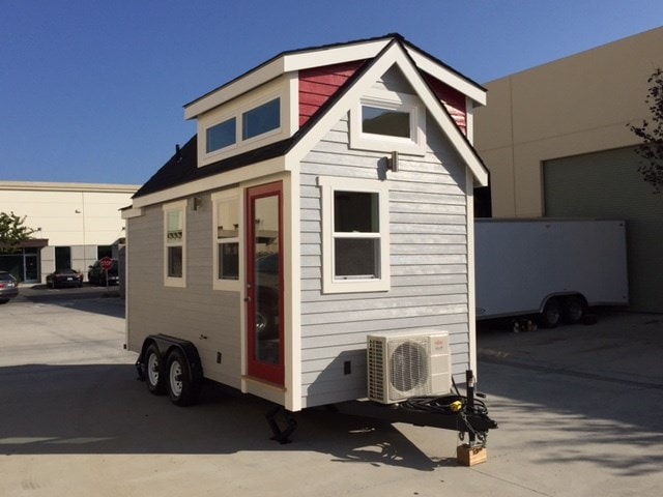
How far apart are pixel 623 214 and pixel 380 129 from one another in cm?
1330

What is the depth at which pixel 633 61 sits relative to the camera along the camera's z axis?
55.2 ft

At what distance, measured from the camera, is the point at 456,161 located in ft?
23.4

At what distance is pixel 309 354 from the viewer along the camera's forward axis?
592 centimetres

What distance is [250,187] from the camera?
6.63m

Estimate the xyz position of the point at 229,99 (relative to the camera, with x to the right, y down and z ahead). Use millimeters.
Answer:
(-1192, -1736, 7297)

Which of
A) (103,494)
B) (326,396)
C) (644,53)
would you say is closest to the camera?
(103,494)

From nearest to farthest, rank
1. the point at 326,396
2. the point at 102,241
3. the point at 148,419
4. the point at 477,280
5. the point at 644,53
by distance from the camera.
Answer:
the point at 326,396, the point at 148,419, the point at 477,280, the point at 644,53, the point at 102,241

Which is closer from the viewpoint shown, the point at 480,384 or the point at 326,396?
the point at 326,396

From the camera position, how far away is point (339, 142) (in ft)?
20.5

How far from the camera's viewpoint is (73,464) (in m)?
5.84

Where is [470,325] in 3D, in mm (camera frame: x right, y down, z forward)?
(1583, 877, 7098)

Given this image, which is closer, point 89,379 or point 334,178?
point 334,178

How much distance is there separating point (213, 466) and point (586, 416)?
428 cm

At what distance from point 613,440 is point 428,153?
11.5 feet

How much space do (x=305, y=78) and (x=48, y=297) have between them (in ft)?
97.4

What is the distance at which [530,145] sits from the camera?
19.5 meters

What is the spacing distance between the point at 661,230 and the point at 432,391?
13.2 metres

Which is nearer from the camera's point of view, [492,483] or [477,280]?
[492,483]

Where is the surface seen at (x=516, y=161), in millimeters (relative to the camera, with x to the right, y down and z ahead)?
(5920, -2802, 20000)

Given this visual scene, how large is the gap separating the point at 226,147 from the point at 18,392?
487 cm

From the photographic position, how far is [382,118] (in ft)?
21.7

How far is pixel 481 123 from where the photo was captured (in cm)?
2120
